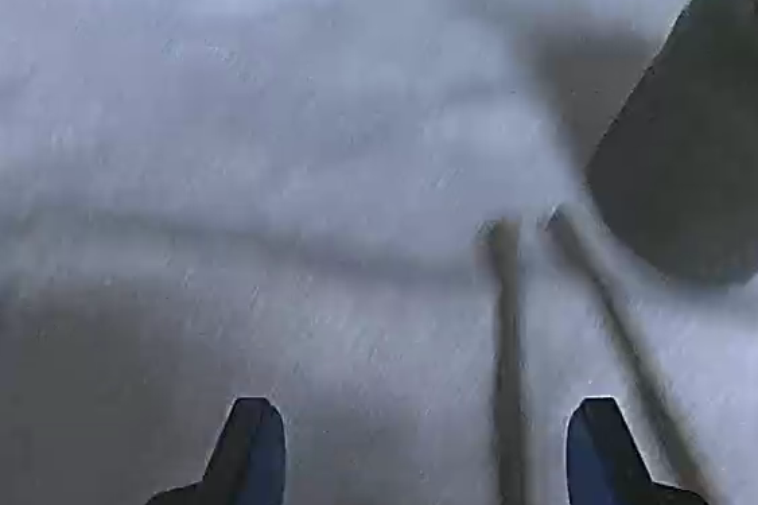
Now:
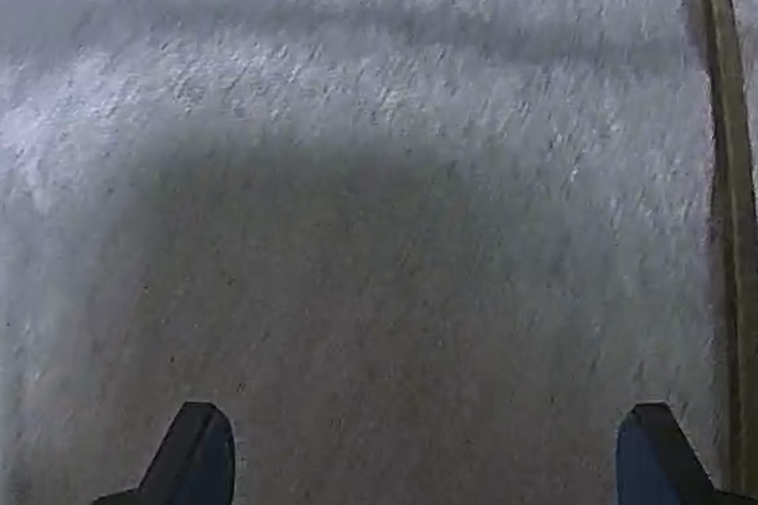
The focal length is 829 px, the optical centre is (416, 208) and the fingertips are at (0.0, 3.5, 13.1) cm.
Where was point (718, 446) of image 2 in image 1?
out of view
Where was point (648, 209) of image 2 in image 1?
[446, 396]
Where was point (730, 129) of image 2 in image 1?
[509, 338]
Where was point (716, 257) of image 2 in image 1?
[496, 435]
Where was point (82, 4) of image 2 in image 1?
[9, 201]
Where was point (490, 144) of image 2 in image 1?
[332, 340]
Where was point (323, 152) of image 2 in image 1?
[208, 340]
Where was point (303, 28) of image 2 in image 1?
[190, 239]
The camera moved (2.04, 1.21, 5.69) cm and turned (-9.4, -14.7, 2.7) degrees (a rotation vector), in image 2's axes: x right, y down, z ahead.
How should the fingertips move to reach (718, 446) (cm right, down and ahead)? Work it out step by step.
In image 1: out of view, so can't triangulate
Depth ~ 14.3 cm
Right of the camera ~ 5.6 cm
Down from the camera ~ 4.4 cm
From the fingertips = (right, down, depth) - fingertips = (5.6, 4.4, 14.3) - (0.0, 3.5, 13.1) = (5.6, 0.9, 1.2) cm
Between the fingers? no
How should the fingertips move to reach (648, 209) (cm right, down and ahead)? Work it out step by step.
In image 1: (446, 396)
Lens distortion: small
With the camera's turn undone = (446, 396) rotated by (9.4, 14.7, -2.7) degrees = (669, 255)
Parallax in y = 255 - 209 = 46 px
Pixels from centre = 255 - 208 = 47 px
Depth = (focal length * move down - pixels from centre * move ahead) / parallax = (829 * 1.21 - 47 * 5.69) / 46 = (1003.09 - 267.43) / 46 = 735.66 / 46 = 16.0 cm
Right of the camera ~ 4.6 cm
Down from the camera ~ 0.0 cm
From the fingertips = (right, down, depth) - fingertips = (4.6, 0.0, 16.0) - (0.0, 3.5, 13.1) = (4.6, -3.5, 2.9) cm
Between the fingers? no
